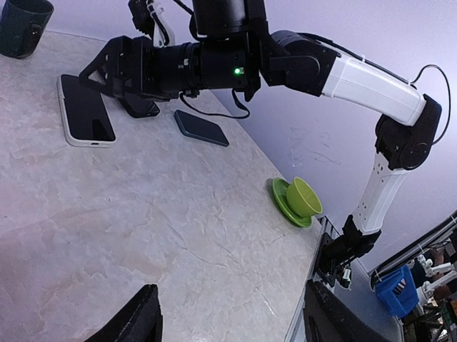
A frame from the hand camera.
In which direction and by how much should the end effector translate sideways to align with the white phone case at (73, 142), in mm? 198 millimetres left.
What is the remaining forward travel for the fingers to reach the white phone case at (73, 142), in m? Around 0.205 metres to go.
